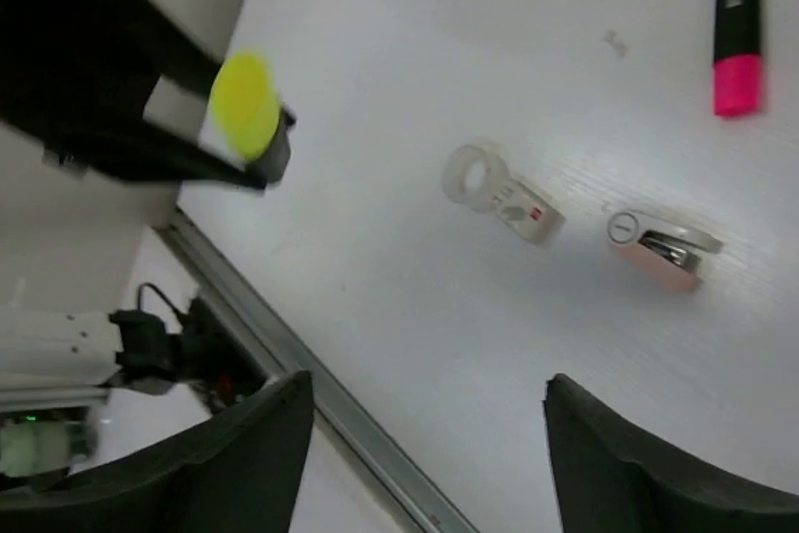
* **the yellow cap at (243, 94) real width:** 0.8 inches
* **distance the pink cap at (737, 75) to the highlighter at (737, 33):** 1.1 inches
